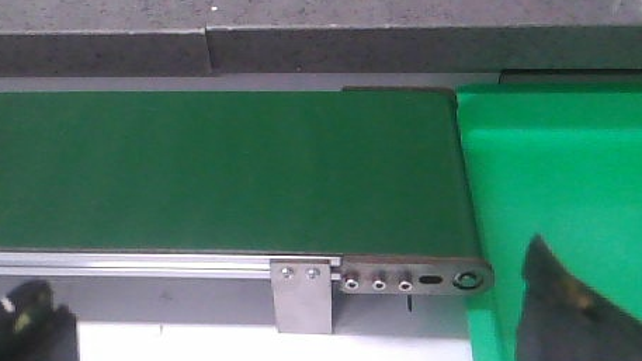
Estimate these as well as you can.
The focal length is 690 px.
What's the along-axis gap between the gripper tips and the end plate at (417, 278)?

The end plate at (417, 278): 0.226 m.

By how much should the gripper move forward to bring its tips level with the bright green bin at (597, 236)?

The bright green bin at (597, 236) is 0.312 m ahead.

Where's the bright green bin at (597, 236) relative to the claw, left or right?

I'm going with right.

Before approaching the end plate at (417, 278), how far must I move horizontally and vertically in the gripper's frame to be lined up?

To center the end plate at (417, 278) on the tool axis, the gripper moves 0.071 m to the right and 0.133 m down.

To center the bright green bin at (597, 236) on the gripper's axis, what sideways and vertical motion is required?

To line the gripper up with the bright green bin at (597, 236) in its own frame, it should move 0.206 m to the right and 0.154 m down.

